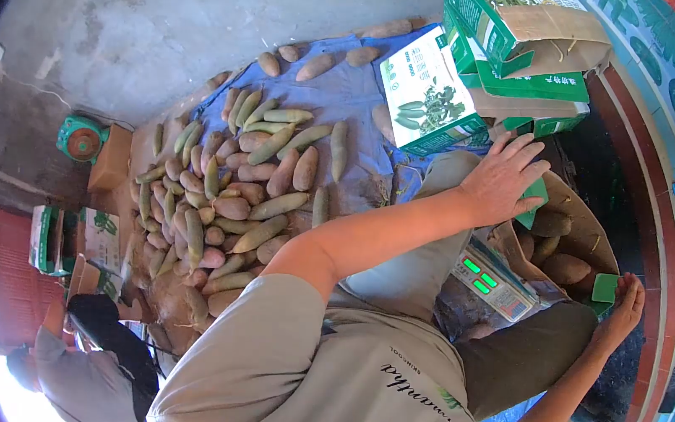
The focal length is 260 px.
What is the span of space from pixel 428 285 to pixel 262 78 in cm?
106.1

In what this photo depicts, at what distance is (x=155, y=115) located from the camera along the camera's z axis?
3.564 ft

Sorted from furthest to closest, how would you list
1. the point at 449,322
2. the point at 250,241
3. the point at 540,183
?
the point at 250,241
the point at 449,322
the point at 540,183

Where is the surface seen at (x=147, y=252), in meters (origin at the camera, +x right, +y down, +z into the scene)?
(-0.827, 0.180, 0.889)

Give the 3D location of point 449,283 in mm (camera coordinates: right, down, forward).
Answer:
(340, 221, 714)

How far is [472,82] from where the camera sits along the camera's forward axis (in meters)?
0.52

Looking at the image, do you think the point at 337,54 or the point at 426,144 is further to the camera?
the point at 337,54

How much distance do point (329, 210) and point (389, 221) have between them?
1.733 ft

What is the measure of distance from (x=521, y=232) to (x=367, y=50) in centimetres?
83.6

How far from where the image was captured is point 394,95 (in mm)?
735

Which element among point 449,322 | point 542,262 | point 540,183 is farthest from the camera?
point 449,322

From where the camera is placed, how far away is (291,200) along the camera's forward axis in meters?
0.83

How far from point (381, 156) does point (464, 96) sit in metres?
0.35

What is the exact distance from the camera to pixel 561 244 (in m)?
0.46

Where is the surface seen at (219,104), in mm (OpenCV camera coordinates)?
(-549, -488, 1033)

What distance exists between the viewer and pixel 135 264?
0.92m

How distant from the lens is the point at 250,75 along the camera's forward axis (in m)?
1.03

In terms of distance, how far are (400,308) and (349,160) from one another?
1.853ft

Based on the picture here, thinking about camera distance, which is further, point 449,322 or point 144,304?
point 144,304

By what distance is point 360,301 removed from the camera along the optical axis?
41.5 cm

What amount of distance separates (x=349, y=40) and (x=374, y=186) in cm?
66.4

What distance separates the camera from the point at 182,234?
0.75 meters
